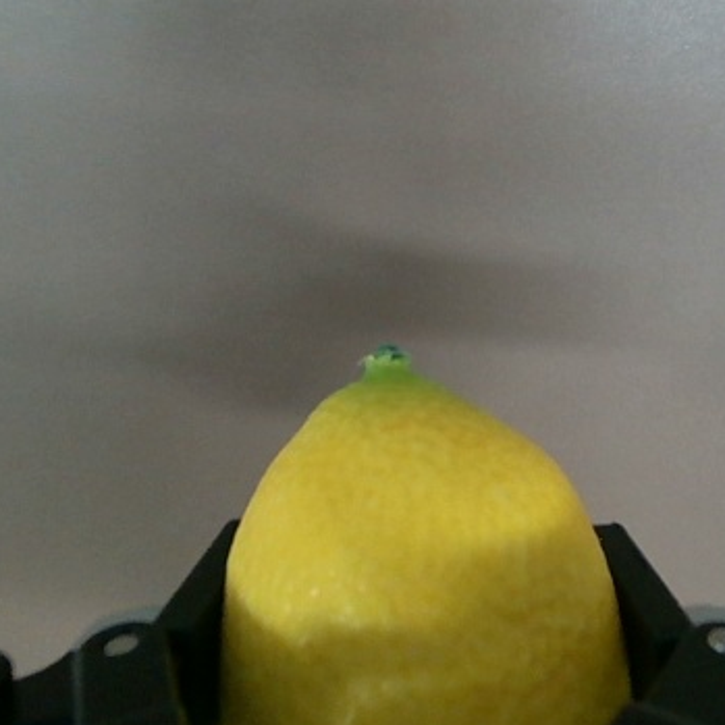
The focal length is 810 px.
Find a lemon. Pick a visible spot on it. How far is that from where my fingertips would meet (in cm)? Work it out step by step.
Where the fingertips would meet: at (429, 545), depth ≈ 16.4 cm
Lemon: at (420, 601), depth ≈ 10.9 cm
Forward = object depth - fingertip depth = 10.9 - 16.4 = -5.5 cm
Right of the fingertips ≈ 0.2 cm
Down from the fingertips ≈ -1.2 cm
Straight-line distance = √(forward² + right² + down²) = √((-5.5)² + 0.2² + (-1.2)²) = 5.6 cm
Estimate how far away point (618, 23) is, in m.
0.26
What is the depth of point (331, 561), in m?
0.11
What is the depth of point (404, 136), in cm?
27.9
